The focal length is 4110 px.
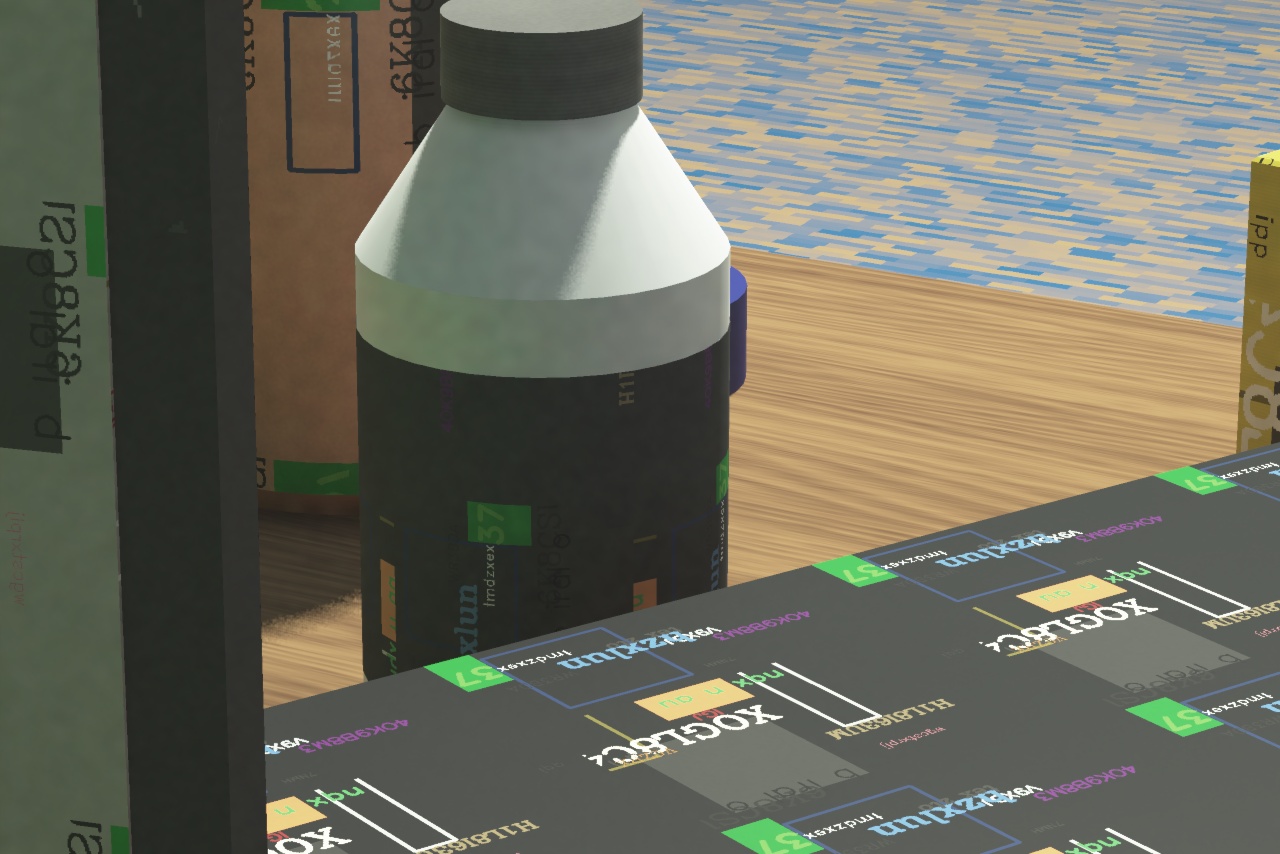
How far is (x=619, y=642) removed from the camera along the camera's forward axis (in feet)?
1.76

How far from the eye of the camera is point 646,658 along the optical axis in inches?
20.93

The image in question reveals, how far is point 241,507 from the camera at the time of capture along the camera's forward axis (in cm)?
33.7

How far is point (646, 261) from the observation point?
1.961 ft

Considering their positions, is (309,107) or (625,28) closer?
(625,28)

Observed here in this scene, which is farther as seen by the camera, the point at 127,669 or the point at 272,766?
the point at 272,766

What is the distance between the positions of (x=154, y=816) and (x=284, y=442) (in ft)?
1.30

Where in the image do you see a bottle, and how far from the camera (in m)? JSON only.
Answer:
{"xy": [538, 350], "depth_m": 0.594}

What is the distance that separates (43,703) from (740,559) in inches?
15.29

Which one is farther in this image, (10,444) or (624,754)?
(624,754)

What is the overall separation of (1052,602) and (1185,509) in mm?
43

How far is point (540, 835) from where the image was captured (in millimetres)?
479

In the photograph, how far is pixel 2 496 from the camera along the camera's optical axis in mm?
338

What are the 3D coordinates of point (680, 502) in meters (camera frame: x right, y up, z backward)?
(0.006, -0.011, -0.611)

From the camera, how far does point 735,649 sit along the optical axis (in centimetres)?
53.5

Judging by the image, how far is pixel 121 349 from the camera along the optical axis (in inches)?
13.03

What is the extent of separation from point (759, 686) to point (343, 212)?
0.727 ft

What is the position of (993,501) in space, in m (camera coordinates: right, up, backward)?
(0.065, -0.014, -0.754)
